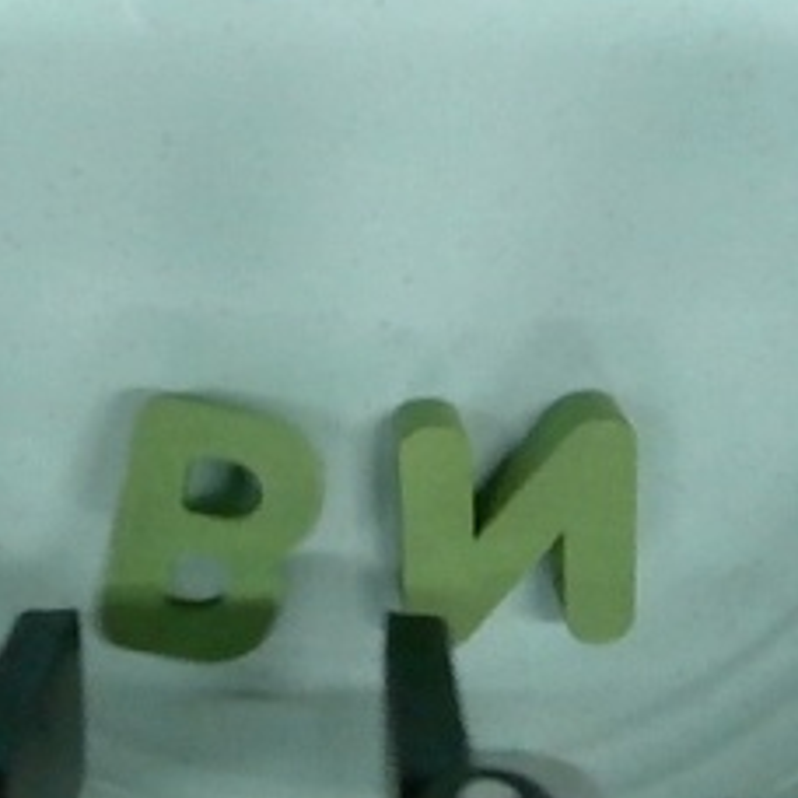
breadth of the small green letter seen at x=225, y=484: 2.2 centimeters
